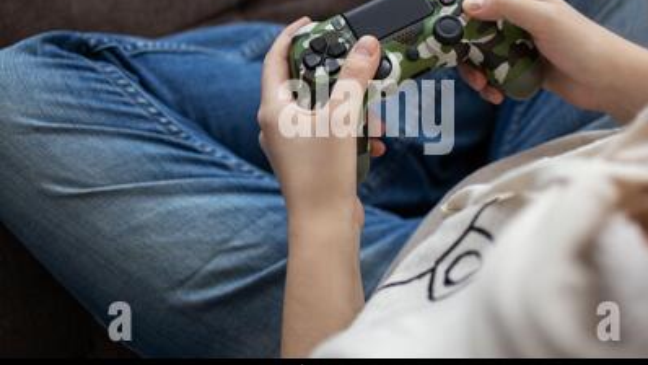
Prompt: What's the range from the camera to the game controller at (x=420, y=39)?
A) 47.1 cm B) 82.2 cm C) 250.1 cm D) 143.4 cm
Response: B

